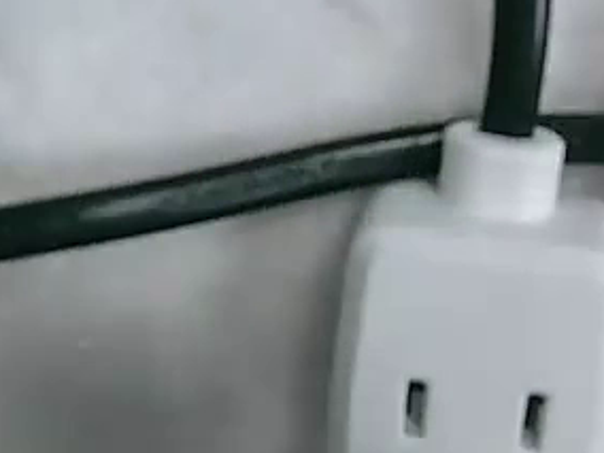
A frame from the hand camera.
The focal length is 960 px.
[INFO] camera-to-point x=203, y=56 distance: 104mm
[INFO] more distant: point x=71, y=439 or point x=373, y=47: Point x=71, y=439
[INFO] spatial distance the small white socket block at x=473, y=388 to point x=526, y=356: 7mm
